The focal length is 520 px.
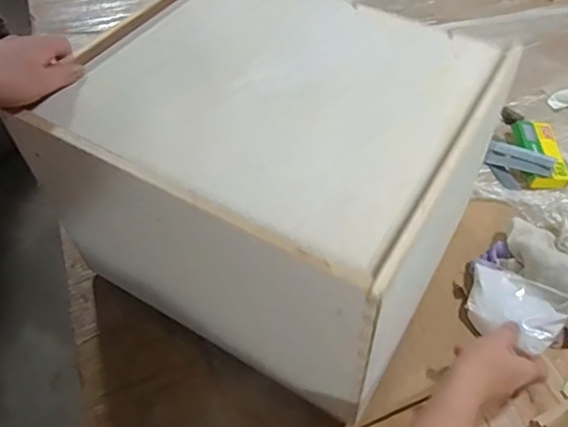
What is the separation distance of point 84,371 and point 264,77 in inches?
15.68

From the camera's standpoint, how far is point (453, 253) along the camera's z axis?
0.714 metres

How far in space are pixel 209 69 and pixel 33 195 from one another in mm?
1356

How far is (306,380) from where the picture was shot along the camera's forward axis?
0.572 metres

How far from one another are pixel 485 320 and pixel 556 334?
0.084 metres

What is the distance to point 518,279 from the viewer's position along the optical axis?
65.5cm

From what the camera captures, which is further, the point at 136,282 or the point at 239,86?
the point at 136,282

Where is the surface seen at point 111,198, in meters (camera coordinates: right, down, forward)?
(-0.181, -0.017, 0.565)

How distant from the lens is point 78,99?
0.505 meters

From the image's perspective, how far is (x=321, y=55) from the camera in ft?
1.741

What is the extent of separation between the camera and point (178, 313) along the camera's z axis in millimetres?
630

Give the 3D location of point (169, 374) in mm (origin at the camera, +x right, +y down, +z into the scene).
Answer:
(-131, 185, 625)

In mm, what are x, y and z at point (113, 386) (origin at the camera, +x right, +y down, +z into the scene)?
(-193, 197, 620)

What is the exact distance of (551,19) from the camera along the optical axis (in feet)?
3.418

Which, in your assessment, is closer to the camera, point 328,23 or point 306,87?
point 306,87

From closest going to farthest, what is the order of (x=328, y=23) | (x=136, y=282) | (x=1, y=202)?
(x=328, y=23)
(x=136, y=282)
(x=1, y=202)

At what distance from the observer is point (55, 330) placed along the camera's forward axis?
1.471m

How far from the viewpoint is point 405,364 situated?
618 mm

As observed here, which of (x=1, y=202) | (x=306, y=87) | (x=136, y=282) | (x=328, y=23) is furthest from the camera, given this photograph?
(x=1, y=202)

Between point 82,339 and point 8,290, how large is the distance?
3.491 feet

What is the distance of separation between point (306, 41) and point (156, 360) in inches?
15.94

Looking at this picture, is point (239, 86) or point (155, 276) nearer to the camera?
point (239, 86)

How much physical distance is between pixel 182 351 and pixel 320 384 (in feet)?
0.579
